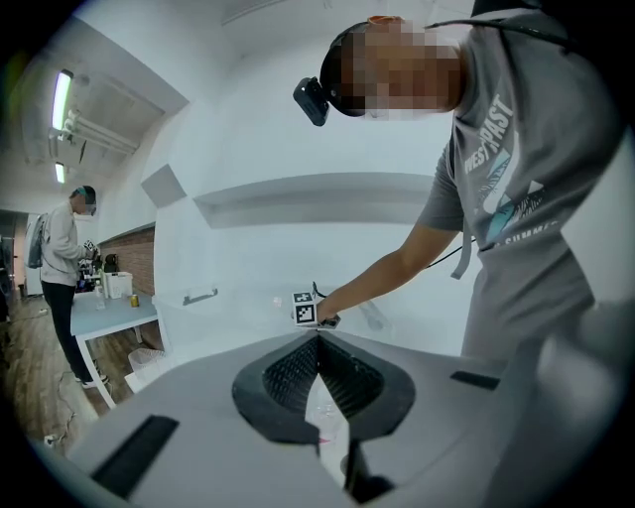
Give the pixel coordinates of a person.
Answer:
(66,259)

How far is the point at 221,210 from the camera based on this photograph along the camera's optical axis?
75.0cm

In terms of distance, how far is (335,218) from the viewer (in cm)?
63.4

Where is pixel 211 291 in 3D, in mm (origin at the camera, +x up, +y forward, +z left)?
(-152, 545, 448)

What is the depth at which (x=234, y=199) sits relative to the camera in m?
0.707

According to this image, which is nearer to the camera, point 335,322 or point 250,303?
point 335,322

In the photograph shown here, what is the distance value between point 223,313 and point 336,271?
67.8 cm

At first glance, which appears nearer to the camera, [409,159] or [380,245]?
[409,159]

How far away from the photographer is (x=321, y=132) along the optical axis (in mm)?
476

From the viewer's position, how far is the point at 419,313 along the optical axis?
569 millimetres

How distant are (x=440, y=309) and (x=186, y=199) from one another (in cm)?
135.2

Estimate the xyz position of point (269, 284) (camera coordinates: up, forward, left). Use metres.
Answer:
(-0.142, 0.702, 0.238)

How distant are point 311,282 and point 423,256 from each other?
473 mm

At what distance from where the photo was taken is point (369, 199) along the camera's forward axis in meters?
0.602

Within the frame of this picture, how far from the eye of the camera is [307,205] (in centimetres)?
65.7

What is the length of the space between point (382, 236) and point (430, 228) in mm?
346

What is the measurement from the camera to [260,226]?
0.706 meters

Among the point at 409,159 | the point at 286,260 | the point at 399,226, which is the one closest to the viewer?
the point at 409,159
